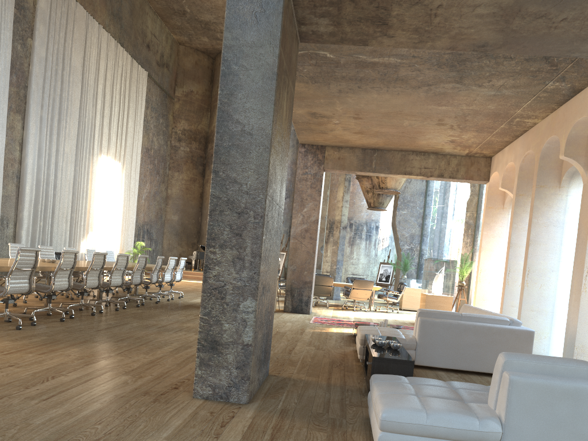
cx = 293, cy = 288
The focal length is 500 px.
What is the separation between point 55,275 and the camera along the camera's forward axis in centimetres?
707

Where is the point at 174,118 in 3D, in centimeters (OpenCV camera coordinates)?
(-604, -866, 2560)

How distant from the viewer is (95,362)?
16.0 feet

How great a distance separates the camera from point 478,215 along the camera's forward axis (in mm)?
22083

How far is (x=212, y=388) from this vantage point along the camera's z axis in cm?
396

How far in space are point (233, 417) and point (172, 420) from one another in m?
0.44

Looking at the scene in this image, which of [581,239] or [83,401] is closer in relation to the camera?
[83,401]

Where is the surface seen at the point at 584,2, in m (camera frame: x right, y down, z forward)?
(2.16, -2.13, 3.76)

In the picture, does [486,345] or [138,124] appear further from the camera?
[138,124]

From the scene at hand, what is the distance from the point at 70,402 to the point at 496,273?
32.2ft

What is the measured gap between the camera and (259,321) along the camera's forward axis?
4130 mm

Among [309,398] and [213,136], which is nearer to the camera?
[309,398]

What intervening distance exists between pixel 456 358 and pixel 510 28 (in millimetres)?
3519

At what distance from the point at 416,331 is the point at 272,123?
11.3 ft

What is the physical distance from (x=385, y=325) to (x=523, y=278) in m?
2.55

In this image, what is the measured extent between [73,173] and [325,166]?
9.62 meters

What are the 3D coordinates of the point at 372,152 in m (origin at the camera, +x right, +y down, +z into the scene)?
(1.76, -3.05, 11.31)

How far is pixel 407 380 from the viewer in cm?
362

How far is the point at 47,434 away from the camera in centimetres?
295

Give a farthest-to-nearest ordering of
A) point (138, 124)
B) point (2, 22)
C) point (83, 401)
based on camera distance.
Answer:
1. point (138, 124)
2. point (2, 22)
3. point (83, 401)

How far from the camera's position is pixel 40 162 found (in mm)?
14745

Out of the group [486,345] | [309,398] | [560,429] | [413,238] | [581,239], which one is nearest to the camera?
[560,429]

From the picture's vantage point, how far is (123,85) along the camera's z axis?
19.5 m
